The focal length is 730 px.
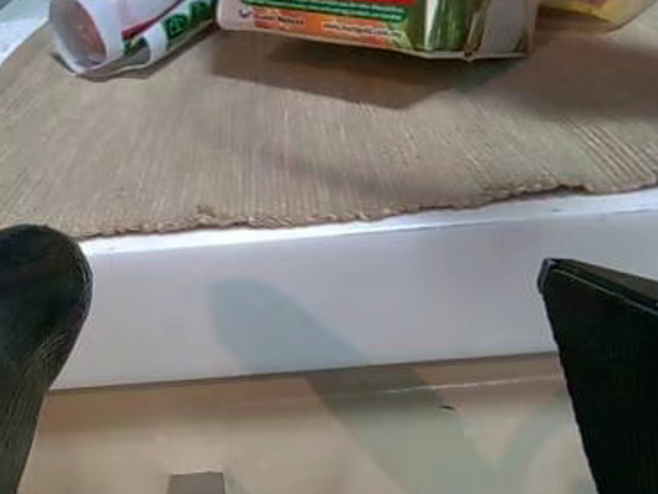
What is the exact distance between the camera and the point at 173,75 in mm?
214

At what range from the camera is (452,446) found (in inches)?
7.65

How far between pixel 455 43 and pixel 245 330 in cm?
8.5

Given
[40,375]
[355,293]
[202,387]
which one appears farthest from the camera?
[202,387]

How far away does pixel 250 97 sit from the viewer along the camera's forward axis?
0.197m

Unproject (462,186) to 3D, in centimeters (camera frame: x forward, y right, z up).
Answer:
(15.3, 2.7, 1.3)

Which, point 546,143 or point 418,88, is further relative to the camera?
point 418,88

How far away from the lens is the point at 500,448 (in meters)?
0.196

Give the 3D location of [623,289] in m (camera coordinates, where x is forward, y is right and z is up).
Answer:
(0.089, 0.034, -0.005)

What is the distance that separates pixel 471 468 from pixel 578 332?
112mm

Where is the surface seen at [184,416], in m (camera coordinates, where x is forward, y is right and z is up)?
(0.178, -0.036, -0.042)

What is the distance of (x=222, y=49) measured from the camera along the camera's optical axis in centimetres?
23.3

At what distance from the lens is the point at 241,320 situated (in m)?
0.149

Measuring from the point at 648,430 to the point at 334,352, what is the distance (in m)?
0.081

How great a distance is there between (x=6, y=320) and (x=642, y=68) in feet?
0.604

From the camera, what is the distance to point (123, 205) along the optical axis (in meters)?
0.149

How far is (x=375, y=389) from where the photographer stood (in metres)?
0.180

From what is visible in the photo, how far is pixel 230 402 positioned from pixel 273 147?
0.063 metres

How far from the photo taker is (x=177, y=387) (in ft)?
0.565

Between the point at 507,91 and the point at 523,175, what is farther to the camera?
the point at 507,91

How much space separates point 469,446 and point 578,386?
102 mm

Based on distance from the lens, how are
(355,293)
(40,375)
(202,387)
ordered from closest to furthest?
1. (40,375)
2. (355,293)
3. (202,387)
